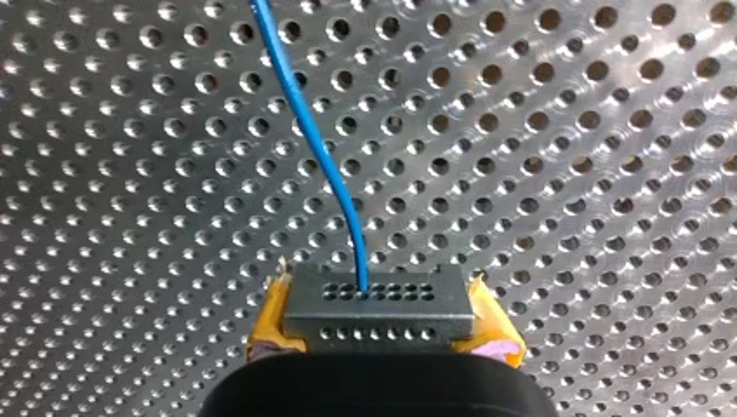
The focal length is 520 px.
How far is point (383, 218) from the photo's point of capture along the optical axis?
251 millimetres

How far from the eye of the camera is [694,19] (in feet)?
0.628

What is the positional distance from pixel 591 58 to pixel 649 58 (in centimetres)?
2.1

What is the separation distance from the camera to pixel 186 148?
0.246 meters

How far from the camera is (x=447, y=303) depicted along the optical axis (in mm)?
117

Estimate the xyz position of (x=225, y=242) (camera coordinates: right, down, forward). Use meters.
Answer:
(-0.075, 0.010, 0.271)

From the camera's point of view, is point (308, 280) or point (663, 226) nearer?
point (308, 280)

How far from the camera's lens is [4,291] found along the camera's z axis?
1.021ft

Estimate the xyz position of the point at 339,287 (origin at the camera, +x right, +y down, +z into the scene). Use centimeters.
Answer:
(-0.7, 1.5, 12.3)

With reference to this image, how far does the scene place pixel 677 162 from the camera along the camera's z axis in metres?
0.226

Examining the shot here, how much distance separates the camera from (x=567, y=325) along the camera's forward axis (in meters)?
0.270

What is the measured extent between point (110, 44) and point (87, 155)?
58 millimetres

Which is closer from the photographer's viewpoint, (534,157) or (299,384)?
(299,384)

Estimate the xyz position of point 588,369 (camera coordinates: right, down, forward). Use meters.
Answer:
(0.119, 0.080, 0.287)

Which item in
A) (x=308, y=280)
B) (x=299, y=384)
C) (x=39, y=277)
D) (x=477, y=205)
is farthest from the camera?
(x=39, y=277)

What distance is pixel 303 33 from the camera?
21.2 cm

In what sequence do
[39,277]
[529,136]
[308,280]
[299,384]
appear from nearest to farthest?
1. [299,384]
2. [308,280]
3. [529,136]
4. [39,277]

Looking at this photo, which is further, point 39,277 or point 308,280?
point 39,277

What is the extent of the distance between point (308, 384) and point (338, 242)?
0.604 feet

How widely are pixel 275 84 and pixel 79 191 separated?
123mm

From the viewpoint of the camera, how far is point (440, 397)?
0.076 m

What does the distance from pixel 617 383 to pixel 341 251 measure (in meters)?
0.168

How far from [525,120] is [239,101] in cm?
12.5
